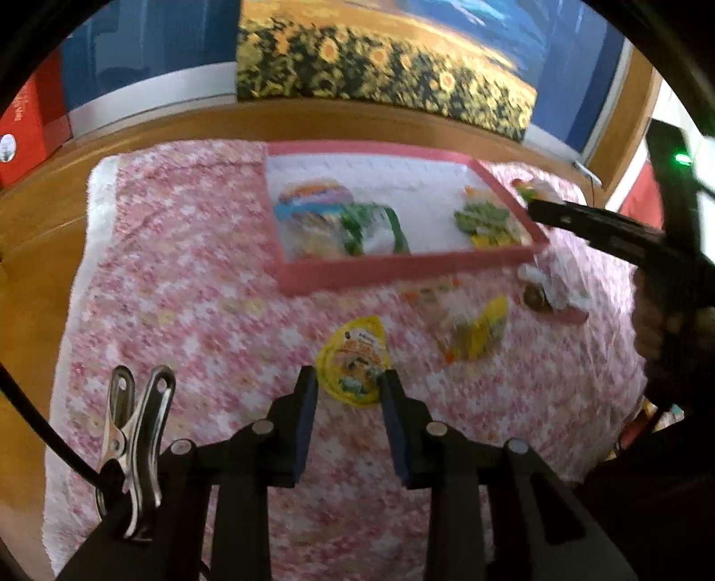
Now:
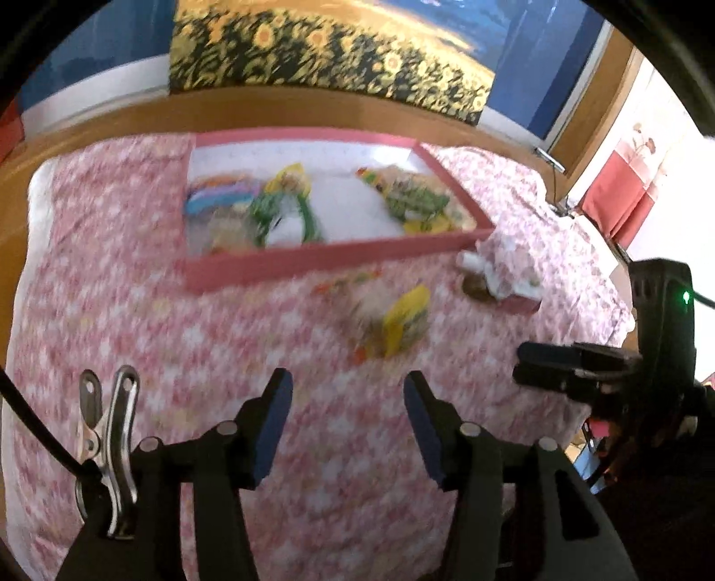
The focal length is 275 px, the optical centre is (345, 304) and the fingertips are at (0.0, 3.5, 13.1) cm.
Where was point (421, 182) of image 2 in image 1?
[483, 198]
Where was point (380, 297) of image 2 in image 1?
[464, 305]
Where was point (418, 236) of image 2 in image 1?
[489, 250]
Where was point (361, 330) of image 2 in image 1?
[449, 335]
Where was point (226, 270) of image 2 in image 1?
[319, 274]
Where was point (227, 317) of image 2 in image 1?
[324, 319]
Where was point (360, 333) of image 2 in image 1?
[449, 337]
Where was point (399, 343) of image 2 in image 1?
[483, 347]
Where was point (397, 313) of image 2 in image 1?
[484, 319]
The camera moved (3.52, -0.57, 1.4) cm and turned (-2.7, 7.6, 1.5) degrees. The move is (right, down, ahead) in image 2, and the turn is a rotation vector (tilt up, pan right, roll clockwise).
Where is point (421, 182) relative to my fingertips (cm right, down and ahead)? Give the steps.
Same point in image 1: (483, 198)
Lens distortion: too large to triangulate
Depth: about 27.3 cm
Right of the camera: about 8.4 cm
Down from the camera: about -13.5 cm
Offset = (right, down, depth) - fingertips = (8.4, -13.5, 27.3) - (0.0, 3.5, 13.1) = (8.4, -17.0, 14.2) cm
Is that point where the fingertips would close? no
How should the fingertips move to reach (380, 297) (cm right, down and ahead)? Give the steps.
Same point in image 1: (464, 305)
Lens distortion: too large to triangulate
Depth: about 16.8 cm
Right of the camera = (x - centre x) * depth / focal length = (380 - 345) * 16.8 / 275 = 2.1 cm
Down from the camera = (y - centre y) * depth / focal length = (297 - 304) * 16.8 / 275 = -0.4 cm
Offset = (right, down, depth) - fingertips = (2.1, -0.4, 16.8) - (0.0, 3.5, 13.1) = (2.1, -3.9, 3.7) cm
Is that point where the fingertips would close? no
